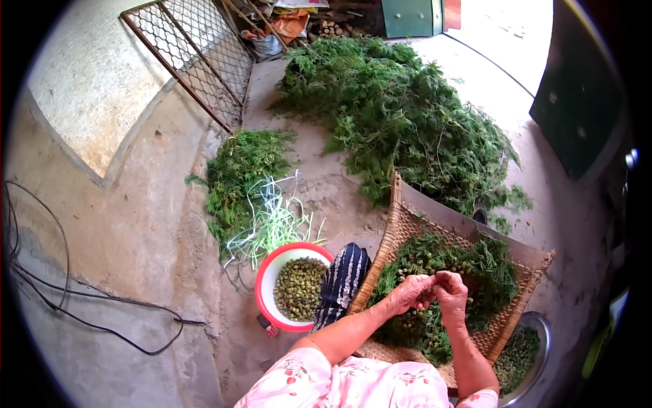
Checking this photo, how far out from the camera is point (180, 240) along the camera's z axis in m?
0.849

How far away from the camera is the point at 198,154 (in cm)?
114.5

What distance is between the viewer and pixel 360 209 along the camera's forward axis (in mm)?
1018

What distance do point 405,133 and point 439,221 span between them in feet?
2.144

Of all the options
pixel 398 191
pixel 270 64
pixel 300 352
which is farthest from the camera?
pixel 270 64

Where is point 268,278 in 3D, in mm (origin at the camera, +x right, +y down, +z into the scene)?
(-234, 332, 858)

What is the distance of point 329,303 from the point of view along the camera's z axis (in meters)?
0.437

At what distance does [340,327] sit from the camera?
13.76 inches

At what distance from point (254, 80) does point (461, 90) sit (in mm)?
2078

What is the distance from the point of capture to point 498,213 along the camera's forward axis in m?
0.795

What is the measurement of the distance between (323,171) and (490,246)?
92.9 cm

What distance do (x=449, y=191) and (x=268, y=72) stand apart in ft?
7.613

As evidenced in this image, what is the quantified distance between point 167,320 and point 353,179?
1.147 meters

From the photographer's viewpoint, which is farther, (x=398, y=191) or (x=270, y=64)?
(x=270, y=64)

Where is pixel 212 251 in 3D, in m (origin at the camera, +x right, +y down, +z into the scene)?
(-0.614, 0.273, 1.032)

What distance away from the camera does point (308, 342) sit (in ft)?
1.048

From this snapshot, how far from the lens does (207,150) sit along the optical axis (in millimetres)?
1213

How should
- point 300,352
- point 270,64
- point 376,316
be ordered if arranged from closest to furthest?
point 300,352 < point 376,316 < point 270,64

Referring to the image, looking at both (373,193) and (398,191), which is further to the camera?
(373,193)

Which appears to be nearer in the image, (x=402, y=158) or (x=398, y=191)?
(x=398, y=191)

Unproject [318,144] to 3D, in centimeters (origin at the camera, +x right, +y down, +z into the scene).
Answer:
(-2.0, -36.1, 126.7)

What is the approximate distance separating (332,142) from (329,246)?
23.98 inches

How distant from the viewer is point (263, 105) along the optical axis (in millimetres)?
1686
